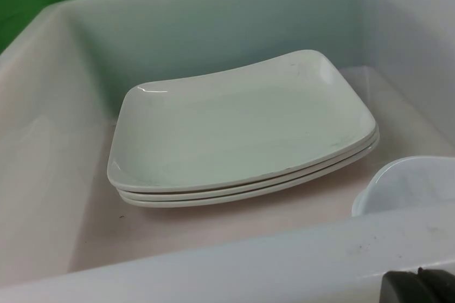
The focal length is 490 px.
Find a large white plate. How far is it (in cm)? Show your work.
Pixel: (232, 127)
Edge pixels: (110, 151), (359, 99)
Span in pixels = sqrt((359 - 110)^2 + (151 - 99)^2) = 254 px
True span ≈ 23.2 cm
Distance = focal length * true span / span in pixels = 490 * 23.2 / 254 = 44.8 cm
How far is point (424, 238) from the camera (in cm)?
14.4
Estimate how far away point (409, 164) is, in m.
0.326
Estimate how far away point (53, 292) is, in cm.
15.7
